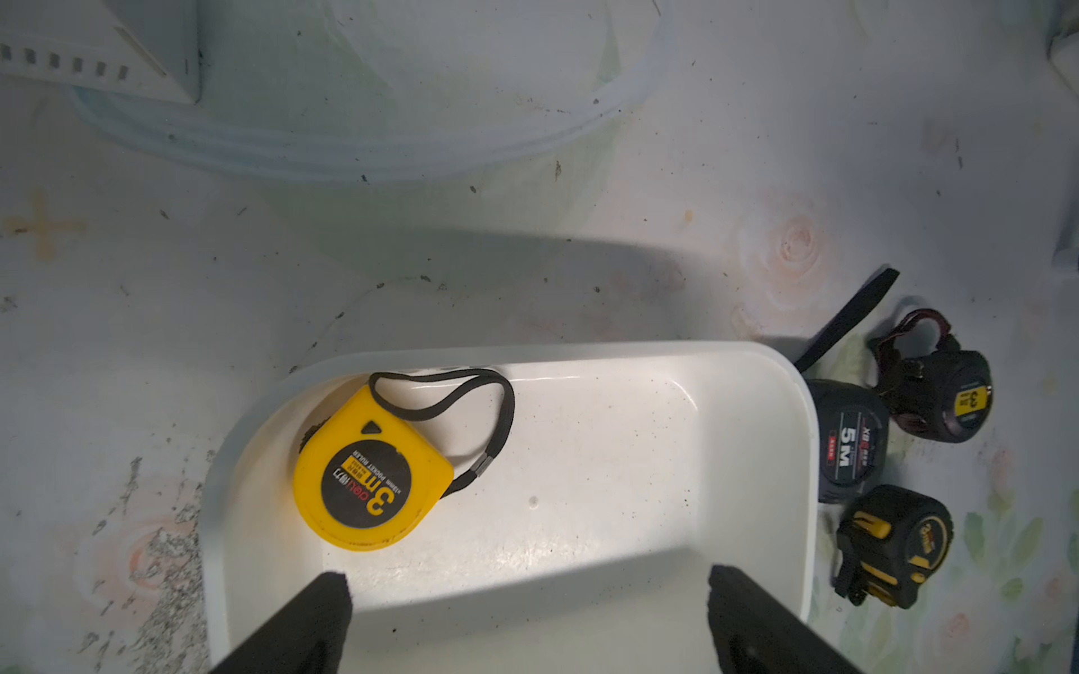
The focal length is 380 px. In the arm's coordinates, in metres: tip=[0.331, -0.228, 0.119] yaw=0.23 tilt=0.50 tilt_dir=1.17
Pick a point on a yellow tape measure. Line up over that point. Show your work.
Yellow tape measure: pixel (371, 472)
Going straight down, the gripper lands at: (465, 452)
Gap right in the image ≈ -0.042 m
Gap up in the image ≈ 0.003 m
Image right, in the arm's axes = (cos(yaw), sin(yaw)) = (cos(0.23), sin(0.23)) = (0.974, 0.228)
Image up, in the arm's axes = (-sin(yaw), cos(yaw)) = (-0.228, 0.974)
Move = gap right · image right + gap up · image up = -0.042 · (0.974, 0.228) + 0.003 · (-0.228, 0.974) = (-0.042, -0.007) m
Goal = tip + move = (0.331, -0.228) + (-0.042, -0.007) = (0.289, -0.235) m
Distance to move = √((-0.042)² + (-0.007)²) = 0.043 m
Lined up already (within 0.02 m)? 0.043 ≥ 0.02, so no
